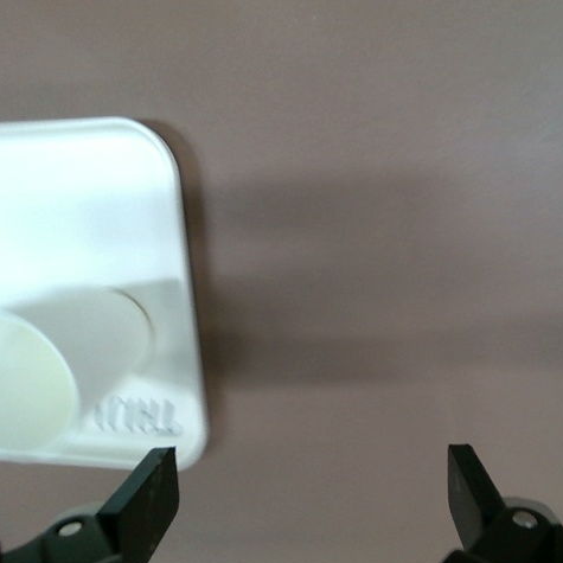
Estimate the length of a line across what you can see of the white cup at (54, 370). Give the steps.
Actual span ≈ 7.3 cm
Endpoints: (46, 298), (63, 438)
Apparent span = √((63 - 46)² + (438 - 298)²) = 141 px
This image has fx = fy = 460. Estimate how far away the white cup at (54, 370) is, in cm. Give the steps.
Depth = focal length · actual span / apparent span = 460 · 7.3 / 141 = 23.8 cm
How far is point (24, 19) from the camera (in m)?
0.26
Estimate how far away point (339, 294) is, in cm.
26.5
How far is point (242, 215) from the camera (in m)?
0.26
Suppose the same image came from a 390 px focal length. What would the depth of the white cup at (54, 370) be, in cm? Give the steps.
Depth = focal length · actual span / apparent span = 390 · 7.3 / 141 = 20.2 cm
